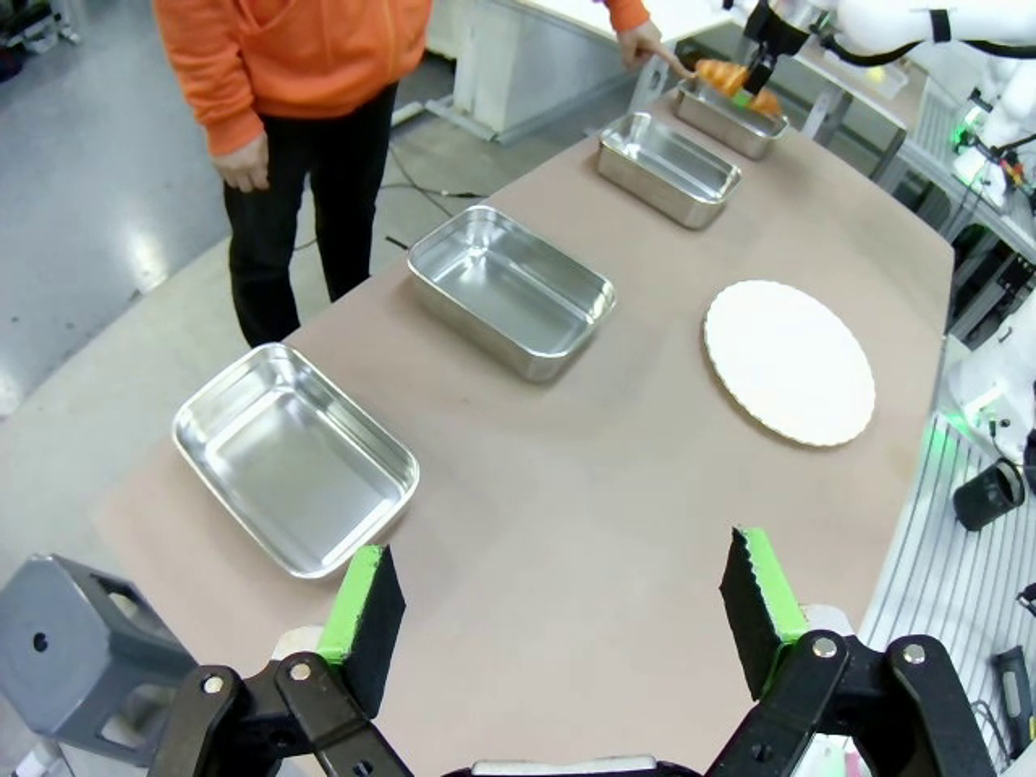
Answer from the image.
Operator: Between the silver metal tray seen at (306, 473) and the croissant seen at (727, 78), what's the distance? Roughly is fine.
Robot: 815mm
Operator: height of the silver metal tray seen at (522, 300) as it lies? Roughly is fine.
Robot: 52mm
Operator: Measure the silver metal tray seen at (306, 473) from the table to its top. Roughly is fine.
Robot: 46mm
